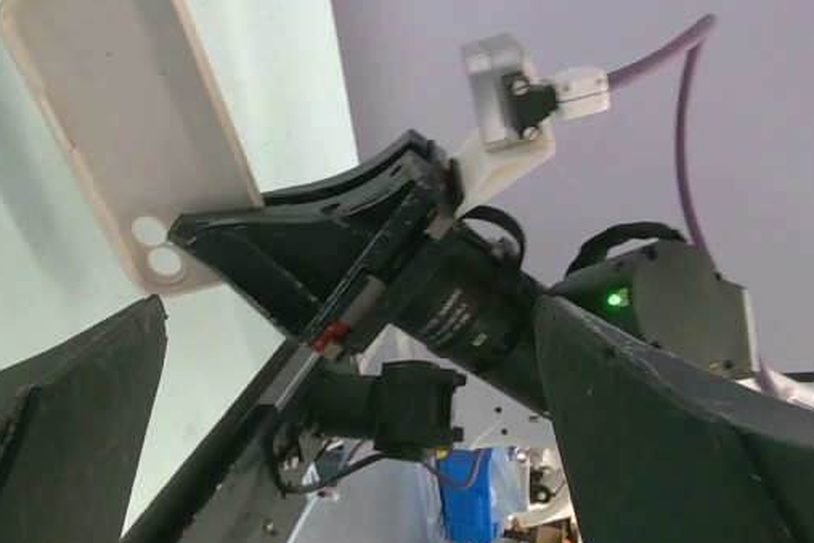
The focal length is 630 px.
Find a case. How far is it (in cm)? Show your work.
Position in the image: (118, 103)
Opposite edges: (66, 158), (221, 96)
Apparent size = √((221 − 66)² + (158 − 96)²) = 167 px
Real size ≈ 7.6 cm
Distance from the camera = focal length × real size / apparent size = 630 × 7.6 / 167 = 28.7 cm
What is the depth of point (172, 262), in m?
0.316
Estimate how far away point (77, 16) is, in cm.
25.7
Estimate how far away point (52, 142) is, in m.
0.338
